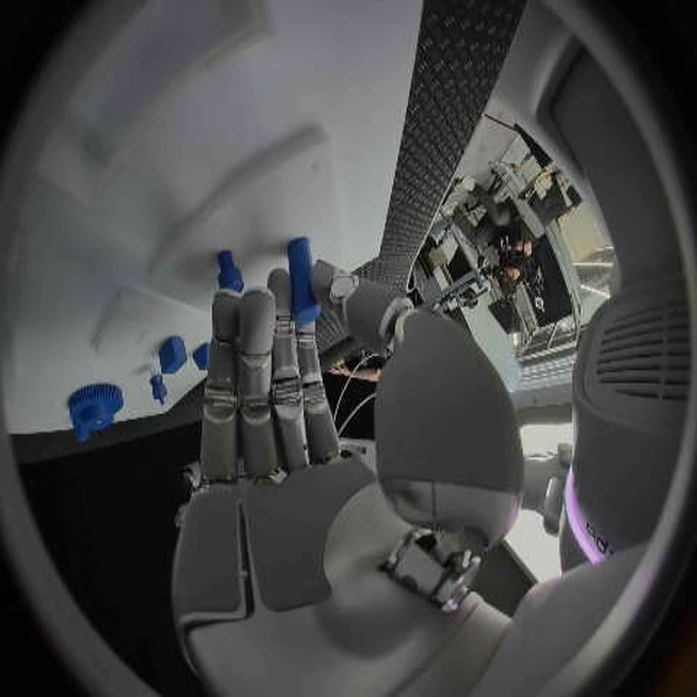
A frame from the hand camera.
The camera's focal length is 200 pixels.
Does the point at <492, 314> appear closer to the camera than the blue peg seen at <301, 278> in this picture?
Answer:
Nope
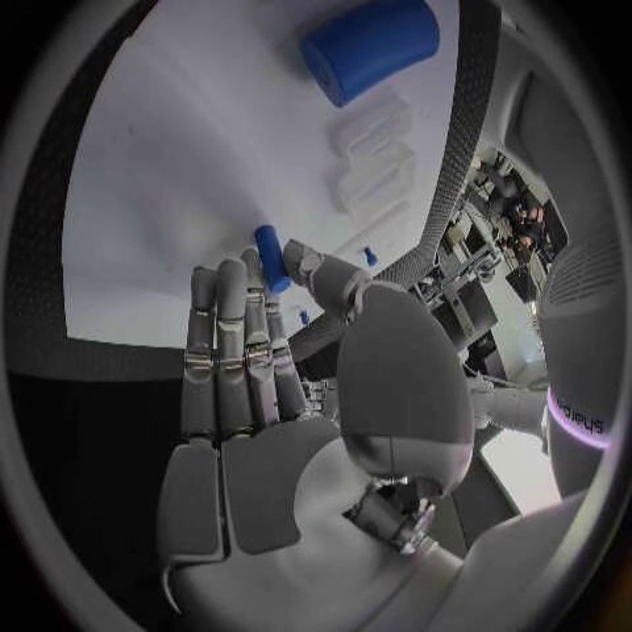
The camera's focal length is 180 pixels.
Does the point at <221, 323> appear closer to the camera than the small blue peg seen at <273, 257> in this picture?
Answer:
Yep
